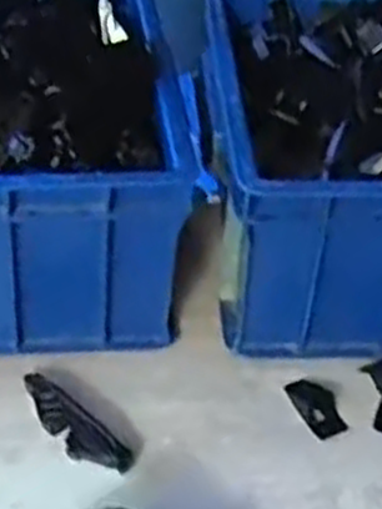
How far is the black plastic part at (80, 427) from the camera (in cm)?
50.6
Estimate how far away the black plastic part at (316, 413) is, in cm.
54.1
